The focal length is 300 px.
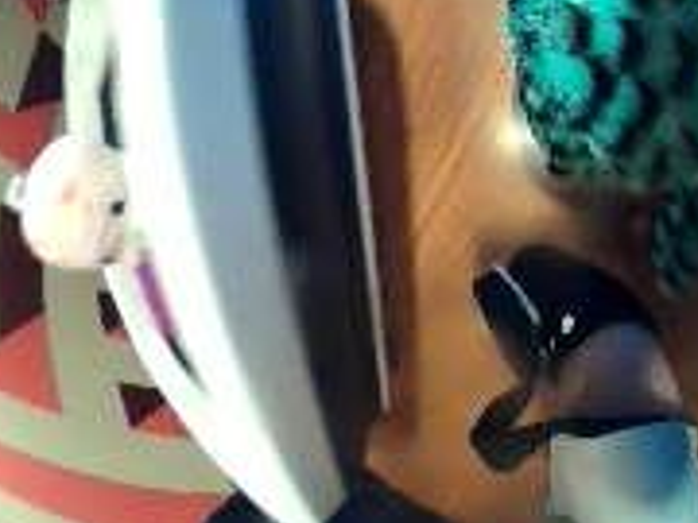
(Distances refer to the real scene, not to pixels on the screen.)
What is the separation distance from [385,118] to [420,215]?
0.181ft

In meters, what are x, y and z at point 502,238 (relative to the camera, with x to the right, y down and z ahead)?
(0.072, -0.010, 0.132)

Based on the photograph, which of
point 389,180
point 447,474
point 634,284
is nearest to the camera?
point 634,284

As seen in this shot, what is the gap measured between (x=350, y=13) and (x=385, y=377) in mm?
238

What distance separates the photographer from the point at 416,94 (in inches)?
5.15

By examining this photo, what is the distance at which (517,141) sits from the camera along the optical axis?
0.365 ft

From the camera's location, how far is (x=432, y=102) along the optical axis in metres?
0.128

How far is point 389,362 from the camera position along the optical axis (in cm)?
21.5

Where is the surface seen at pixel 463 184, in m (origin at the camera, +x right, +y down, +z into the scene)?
(0.055, -0.036, 0.134)

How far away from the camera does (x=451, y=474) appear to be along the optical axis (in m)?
0.225

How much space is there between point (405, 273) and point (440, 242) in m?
0.032

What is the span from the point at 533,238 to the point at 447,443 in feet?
0.586

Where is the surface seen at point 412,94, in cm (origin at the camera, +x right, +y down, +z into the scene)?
(3.1, -8.2, 13.2)

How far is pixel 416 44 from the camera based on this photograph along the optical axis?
12.0cm

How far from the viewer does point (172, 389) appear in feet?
0.986

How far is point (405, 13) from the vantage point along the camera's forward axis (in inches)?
4.54

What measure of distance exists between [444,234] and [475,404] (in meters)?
0.118

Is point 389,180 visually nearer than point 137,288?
Yes

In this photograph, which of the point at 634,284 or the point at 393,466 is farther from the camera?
the point at 393,466

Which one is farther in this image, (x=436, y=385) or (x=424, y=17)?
(x=436, y=385)

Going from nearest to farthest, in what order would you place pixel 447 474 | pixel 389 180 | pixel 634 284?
pixel 634 284
pixel 389 180
pixel 447 474

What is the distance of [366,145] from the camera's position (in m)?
0.159

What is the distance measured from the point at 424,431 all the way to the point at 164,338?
0.300 meters
